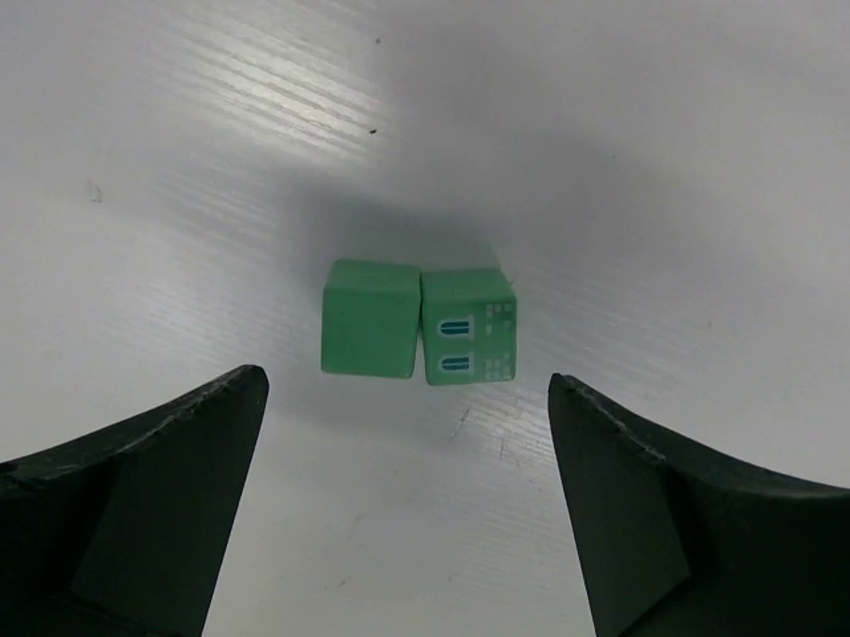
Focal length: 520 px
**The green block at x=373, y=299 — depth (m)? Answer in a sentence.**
It's roughly 0.158 meters from the lens.

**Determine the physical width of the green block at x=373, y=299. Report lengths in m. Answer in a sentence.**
It measures about 0.029 meters.

